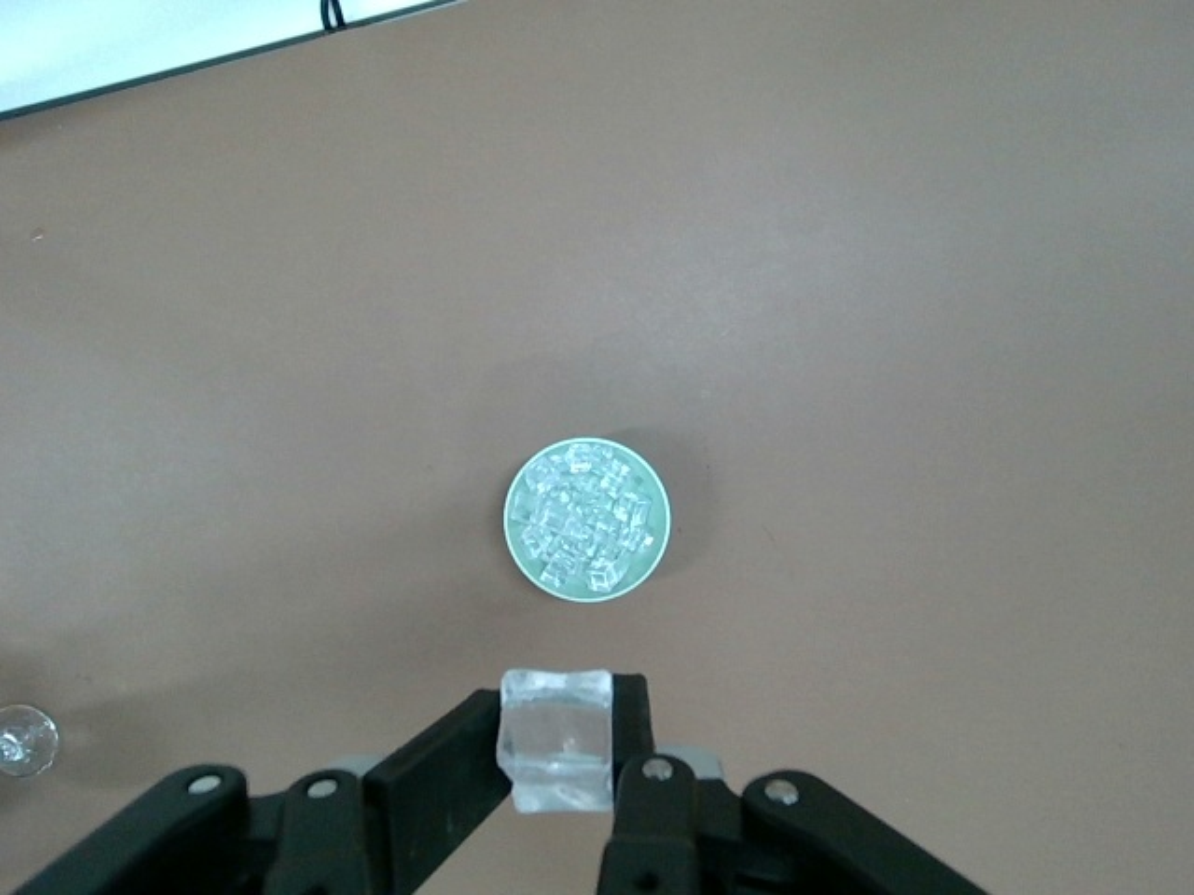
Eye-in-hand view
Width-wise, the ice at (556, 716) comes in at two centimetres.
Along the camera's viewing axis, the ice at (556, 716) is fourteen centimetres out.
